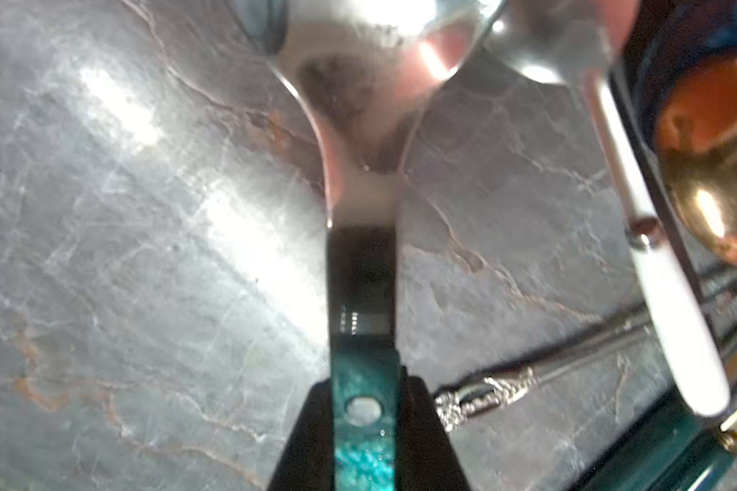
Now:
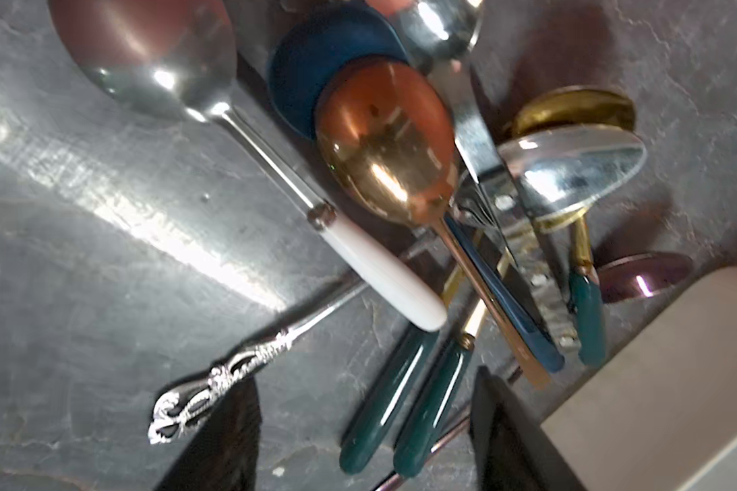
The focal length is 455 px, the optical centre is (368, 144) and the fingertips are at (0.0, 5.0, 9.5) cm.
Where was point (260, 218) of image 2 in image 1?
[546, 225]
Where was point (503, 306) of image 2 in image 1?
out of view
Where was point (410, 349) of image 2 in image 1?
[660, 433]
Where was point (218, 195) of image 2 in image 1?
[514, 186]
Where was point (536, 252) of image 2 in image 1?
out of view
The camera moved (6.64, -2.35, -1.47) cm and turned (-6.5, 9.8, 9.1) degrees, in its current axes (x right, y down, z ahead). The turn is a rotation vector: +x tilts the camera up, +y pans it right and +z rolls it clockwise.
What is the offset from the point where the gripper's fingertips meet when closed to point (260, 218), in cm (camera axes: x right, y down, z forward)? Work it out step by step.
Same point in image 1: (546, 225)
Lens distortion: small
Corrected for the turn = (546, 225) rotated by (6.5, -9.8, -9.1) degrees = (466, 149)
Disparity in x = 466 - 260 = 206 px
Pixels from centre = 466 - 368 = 98 px
Depth = (focal length * move right - pixels from centre * move ahead) / disparity = (455 * 6.64 - 98 * (-1.47)) / 206 = (3021.2 - (-144.06)) / 206 = 3165.26 / 206 = 15.4 cm
Right of the camera: about -3.6 cm
Down from the camera: about 2.3 cm
Offset = (right, down, depth) - fingertips = (-3.6, 2.3, 15.4) - (0.0, 5.0, 9.5) = (-3.6, -2.7, 5.9) cm
Between the fingers? no
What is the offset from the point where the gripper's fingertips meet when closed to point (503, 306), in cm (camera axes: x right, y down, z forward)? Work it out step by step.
Same point in image 1: out of view, so can't triangulate
Depth by eye: about 19.6 cm
Right of the camera: about 5.8 cm
Down from the camera: about 6.5 cm
Offset = (right, down, depth) - fingertips = (5.8, 6.5, 19.6) - (0.0, 5.0, 9.5) = (5.8, 1.5, 10.1) cm
Between the fingers? no
